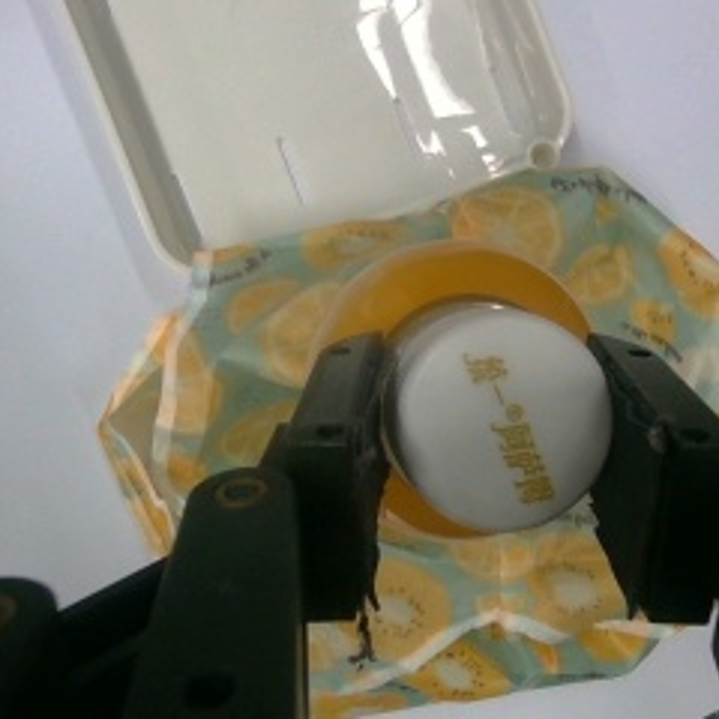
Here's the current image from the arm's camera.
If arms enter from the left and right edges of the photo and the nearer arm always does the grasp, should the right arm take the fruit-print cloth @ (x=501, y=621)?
yes
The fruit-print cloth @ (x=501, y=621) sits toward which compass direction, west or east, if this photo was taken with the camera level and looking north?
east
